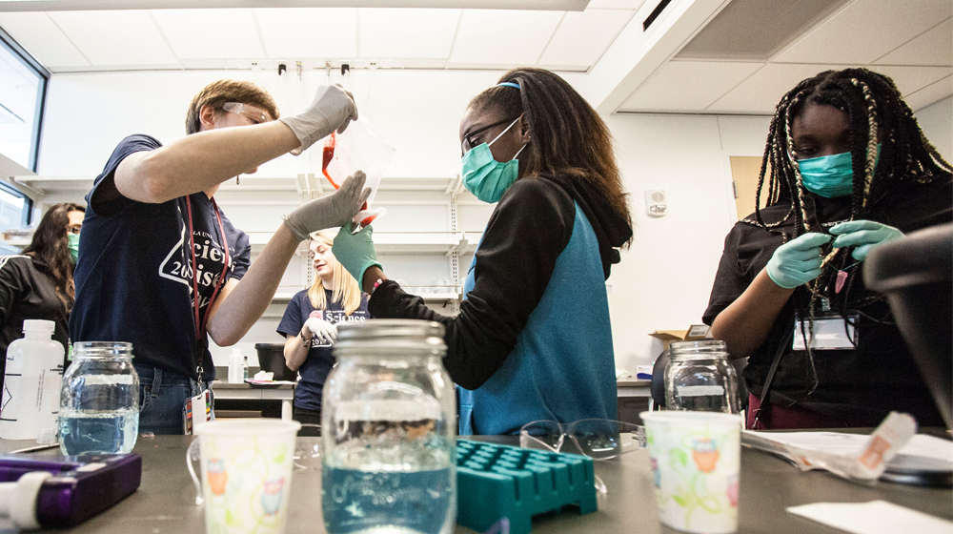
Q1. Can I get the width of the plastic bag with red liquid? (Unit: cm) Format: JSON
A1. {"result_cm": 15.2}

Q2. How far away from the viewer does the glass jar with clear water at pixel (99, 400) sit? (Unit: cm) Format: JSON
A2. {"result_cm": 83.4}

Q3. Estimate the actual length of the eyeglasses at pixel (584, 437). (Unit: cm) Format: JSON
A3. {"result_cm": 17.6}

Q4. How do the eyeglasses at pixel (584, 437) and the plastic bag with red liquid compare, which is closer to the camera? Format: JSON
A4. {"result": "eyeglasses"}

Q5. please estimate depth for the blue surgical face mask at pixel (830, 174)
(Unit: cm) Format: JSON
A5. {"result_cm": 114.5}

